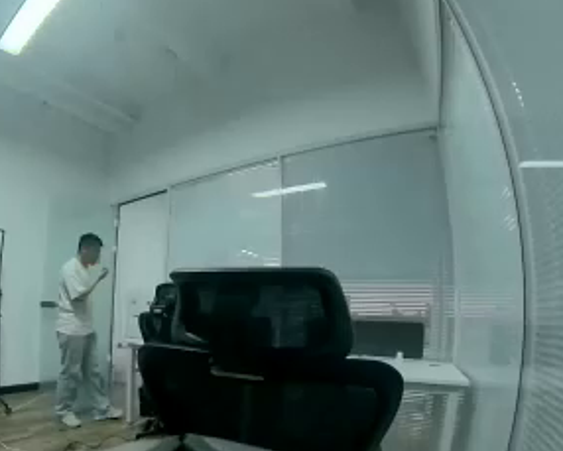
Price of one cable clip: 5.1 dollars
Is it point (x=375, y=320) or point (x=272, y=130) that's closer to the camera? point (x=375, y=320)
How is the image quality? Dim, soft and slightly blurry, with a greenish tint.
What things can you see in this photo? There are black office chairs, white desks, a standing person, glass partitions with blinds and a ceiling light.
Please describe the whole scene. This is an office room with pale walls, a wood-look floor and glass partitions. A black office chair with a headrest stands in the foreground by a white desk, with another dark chair behind it. On the left, a person in a white top and light trousers stands with one hand raised.
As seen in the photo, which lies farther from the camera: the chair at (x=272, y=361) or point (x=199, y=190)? point (x=199, y=190)
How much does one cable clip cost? One cable clip costs 5.1 dollars.
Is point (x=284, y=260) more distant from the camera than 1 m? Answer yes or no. yes
